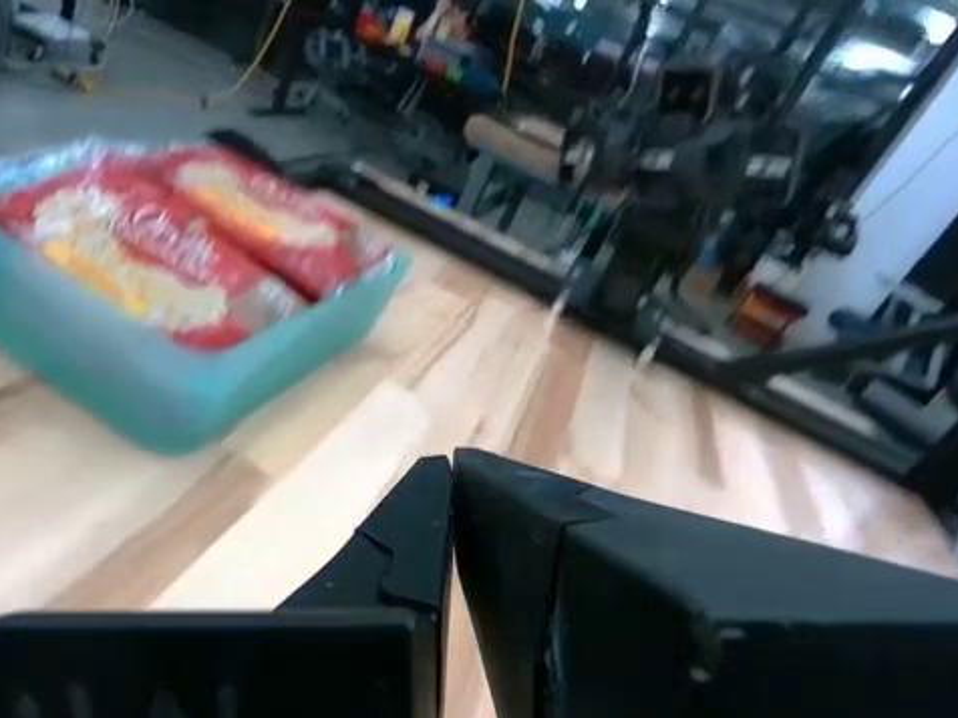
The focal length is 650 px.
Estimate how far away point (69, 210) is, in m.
0.341
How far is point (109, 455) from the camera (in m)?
0.305
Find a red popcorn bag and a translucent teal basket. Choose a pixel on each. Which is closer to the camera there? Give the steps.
Red popcorn bag: pixel (121, 234), depth ≈ 34.4 cm
Translucent teal basket: pixel (170, 393), depth ≈ 30.2 cm
Compare the depths: 30.2 < 34.4
Closer to the camera: translucent teal basket
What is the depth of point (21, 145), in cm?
266.6
